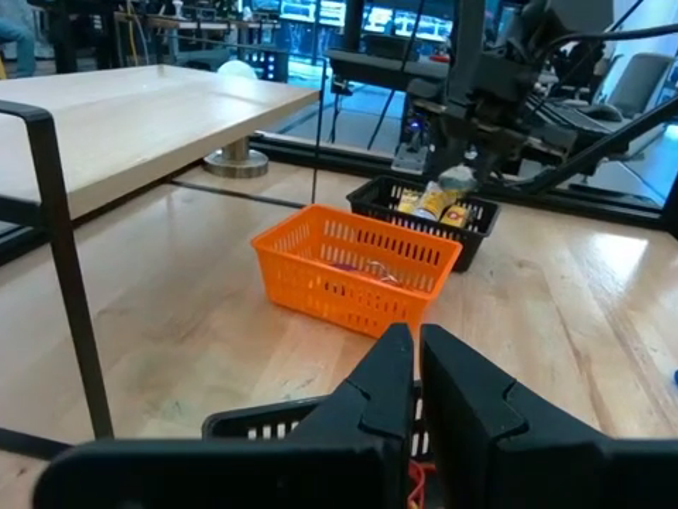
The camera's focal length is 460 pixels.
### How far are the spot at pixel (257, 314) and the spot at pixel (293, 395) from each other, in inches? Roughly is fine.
Estimated: 4 in.

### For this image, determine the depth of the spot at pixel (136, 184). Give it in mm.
The spot at pixel (136, 184) sits about 235 mm away.

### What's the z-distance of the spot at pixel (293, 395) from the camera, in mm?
Around 307 mm.

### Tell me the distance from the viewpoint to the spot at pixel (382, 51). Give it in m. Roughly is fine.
Depth: 1.18 m.

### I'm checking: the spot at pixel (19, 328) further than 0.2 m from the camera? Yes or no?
Yes

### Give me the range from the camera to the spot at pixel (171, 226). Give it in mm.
Estimated at 512 mm.

